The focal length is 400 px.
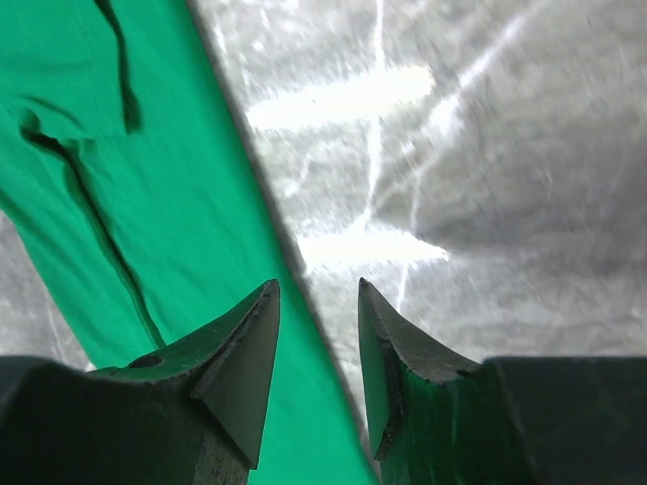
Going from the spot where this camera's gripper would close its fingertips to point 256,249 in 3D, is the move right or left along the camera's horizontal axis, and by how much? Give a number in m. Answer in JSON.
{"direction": "left", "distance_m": 0.034}

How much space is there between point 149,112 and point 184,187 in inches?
1.67

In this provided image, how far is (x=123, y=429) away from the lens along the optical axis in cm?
4.8

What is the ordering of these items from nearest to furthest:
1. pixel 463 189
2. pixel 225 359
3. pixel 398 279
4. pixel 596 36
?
1. pixel 225 359
2. pixel 596 36
3. pixel 463 189
4. pixel 398 279

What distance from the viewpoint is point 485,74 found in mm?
138

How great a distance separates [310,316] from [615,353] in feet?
0.447

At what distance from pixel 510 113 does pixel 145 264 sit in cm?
22.8

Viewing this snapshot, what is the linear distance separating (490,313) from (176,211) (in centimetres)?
17.4

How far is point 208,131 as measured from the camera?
0.197 m

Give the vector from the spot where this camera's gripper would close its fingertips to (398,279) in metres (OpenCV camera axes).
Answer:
(0.036, -0.001, 0.033)

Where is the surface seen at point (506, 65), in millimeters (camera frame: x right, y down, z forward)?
(60, -60, 134)

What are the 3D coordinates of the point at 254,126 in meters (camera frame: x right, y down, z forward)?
(-0.036, -0.053, 0.186)

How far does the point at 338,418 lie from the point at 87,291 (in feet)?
0.702

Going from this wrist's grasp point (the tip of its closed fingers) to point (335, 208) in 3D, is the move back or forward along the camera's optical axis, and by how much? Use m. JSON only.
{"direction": "forward", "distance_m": 0.034}

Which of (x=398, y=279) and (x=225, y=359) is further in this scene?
(x=398, y=279)

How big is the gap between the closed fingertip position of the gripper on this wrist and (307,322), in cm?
7.1

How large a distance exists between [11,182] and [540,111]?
0.335 meters

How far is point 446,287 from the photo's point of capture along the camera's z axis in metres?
0.174

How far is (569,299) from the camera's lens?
15.3 cm

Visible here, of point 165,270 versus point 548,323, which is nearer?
point 548,323

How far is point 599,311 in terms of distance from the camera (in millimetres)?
150

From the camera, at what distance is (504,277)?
6.34 inches

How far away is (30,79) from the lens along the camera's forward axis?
0.766ft

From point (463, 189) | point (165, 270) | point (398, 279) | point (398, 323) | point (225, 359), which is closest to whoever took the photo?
point (225, 359)

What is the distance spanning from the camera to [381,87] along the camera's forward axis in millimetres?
155

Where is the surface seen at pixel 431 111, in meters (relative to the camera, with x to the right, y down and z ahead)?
(0.038, -0.049, 0.150)
